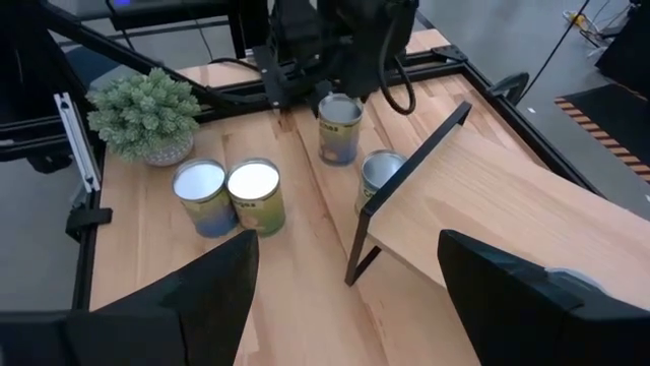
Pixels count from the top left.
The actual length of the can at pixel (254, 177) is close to 11.0 centimetres.
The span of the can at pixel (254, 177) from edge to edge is 6.0 centimetres.
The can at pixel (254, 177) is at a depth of 41.5 centimetres.
